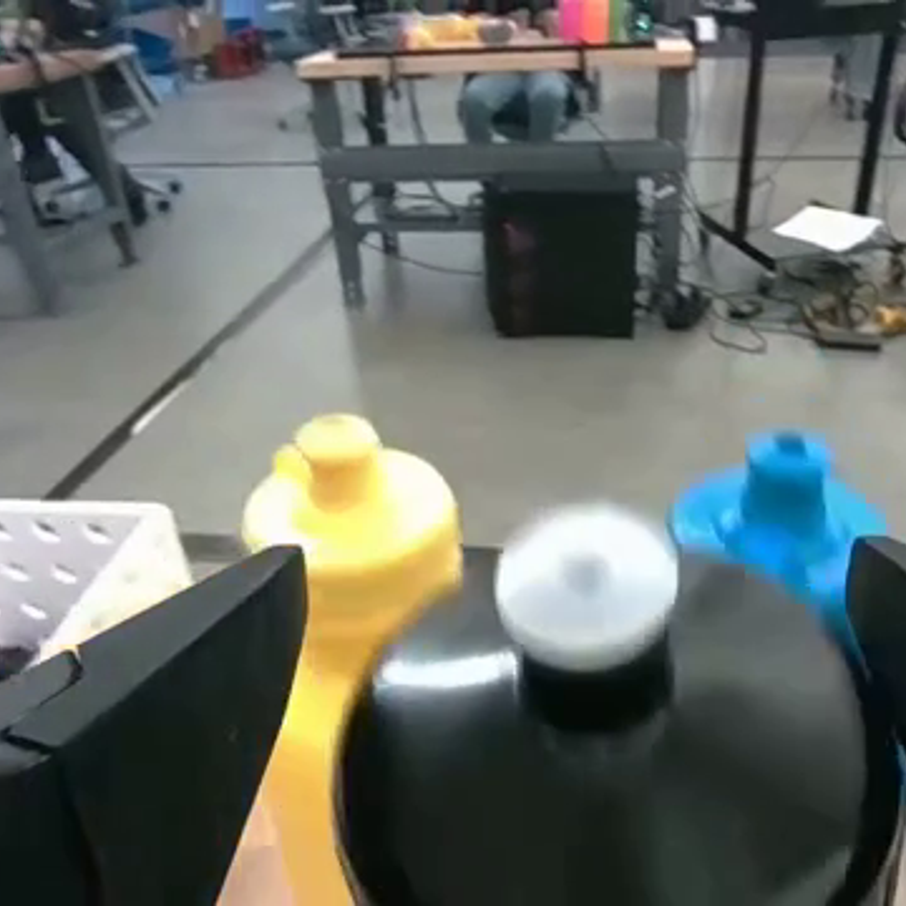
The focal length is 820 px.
### sideways and vertical correction to aim the gripper at the black lid at pixel x=660, y=778? (in mm) Positive means right and up.
(4, -7)

### Should the hand be moved left or right to match up with the bottle at pixel x=353, y=502?
left

